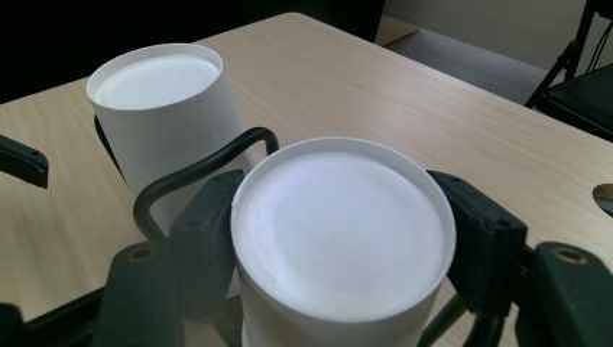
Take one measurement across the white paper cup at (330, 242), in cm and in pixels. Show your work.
Physical size ≈ 5.1 cm
Opposite edges: (233, 242), (454, 242)
Apparent size = 454 − 233 = 221 px
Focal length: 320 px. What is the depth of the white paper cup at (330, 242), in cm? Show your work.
Depth = focal length × physical size ÷ apparent size = 320 × 5.1 ÷ 221 = 7.4 cm
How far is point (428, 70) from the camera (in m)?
0.434
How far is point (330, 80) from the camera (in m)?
0.418
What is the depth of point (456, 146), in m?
0.324
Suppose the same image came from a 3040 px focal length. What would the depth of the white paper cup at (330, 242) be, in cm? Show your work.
Depth = focal length × physical size ÷ apparent size = 3040 × 5.1 ÷ 221 = 70.2 cm
